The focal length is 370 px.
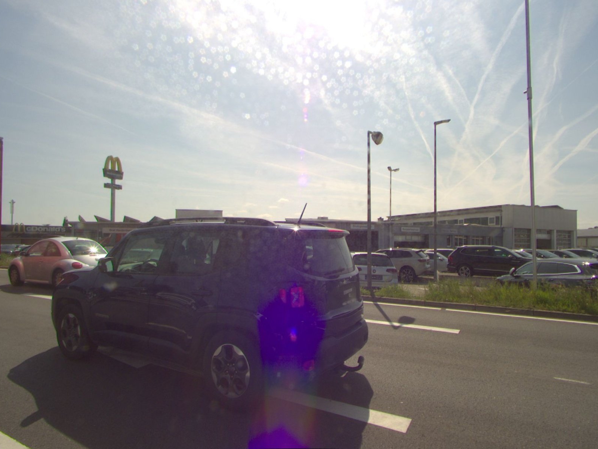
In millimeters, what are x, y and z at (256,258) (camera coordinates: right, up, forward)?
(-381, -291, 3261)

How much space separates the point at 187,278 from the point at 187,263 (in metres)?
0.14

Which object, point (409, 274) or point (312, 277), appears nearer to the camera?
point (312, 277)

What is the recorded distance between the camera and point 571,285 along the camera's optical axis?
7.51 m

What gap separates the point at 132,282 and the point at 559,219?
61.0 m

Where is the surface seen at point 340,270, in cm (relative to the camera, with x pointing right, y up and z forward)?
(39, -42, 343)

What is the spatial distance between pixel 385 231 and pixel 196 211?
65.3 ft

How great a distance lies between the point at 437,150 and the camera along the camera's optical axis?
64.5 feet

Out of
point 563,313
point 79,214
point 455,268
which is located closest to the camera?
point 563,313

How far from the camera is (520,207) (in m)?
47.9

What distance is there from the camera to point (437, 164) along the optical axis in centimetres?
1962

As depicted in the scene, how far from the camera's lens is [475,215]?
52.1m

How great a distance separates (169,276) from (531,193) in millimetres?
8474

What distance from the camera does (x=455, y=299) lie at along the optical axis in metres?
8.00

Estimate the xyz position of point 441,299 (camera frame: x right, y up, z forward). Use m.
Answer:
(3.17, -1.60, 8.14)

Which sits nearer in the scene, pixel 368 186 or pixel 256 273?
pixel 256 273

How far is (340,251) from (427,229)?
41.1m

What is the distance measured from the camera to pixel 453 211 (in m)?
57.9

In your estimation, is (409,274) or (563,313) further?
(409,274)

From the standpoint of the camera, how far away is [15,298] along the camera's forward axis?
351 inches

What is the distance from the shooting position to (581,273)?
8.89 meters

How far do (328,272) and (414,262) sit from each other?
17.6m

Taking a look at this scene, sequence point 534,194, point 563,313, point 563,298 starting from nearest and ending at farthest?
point 563,313 → point 563,298 → point 534,194
